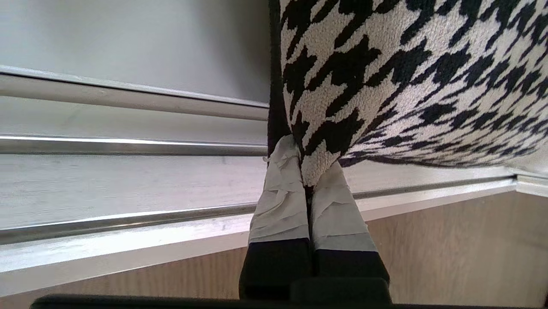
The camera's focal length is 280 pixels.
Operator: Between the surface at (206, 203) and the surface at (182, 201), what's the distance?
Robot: I'd say 1.7 cm.
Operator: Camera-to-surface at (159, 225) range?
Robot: Close to 17.7 cm.
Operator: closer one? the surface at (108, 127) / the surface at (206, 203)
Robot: It looks like the surface at (108, 127) is nearer.
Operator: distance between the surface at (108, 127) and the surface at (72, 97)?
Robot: Estimated: 2.1 cm.
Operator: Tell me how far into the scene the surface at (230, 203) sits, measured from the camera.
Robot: About 20.4 cm.
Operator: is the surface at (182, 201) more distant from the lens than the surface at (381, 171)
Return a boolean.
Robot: False
